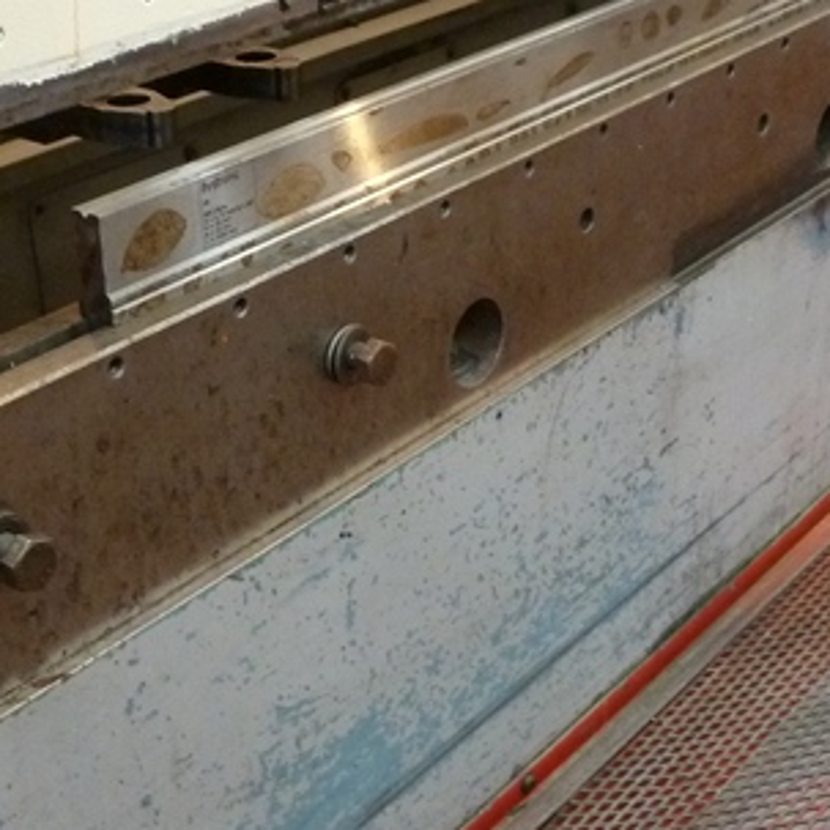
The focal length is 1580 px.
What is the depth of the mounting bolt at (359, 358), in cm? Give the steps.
Edge pixels: (321, 355), (398, 355)
Actual span ≈ 5.2 cm
Span in the image = 398 - 321 = 77 px
Depth = focal length × actual span / span in the image = 1580 × 5.2 / 77 = 106.7 cm
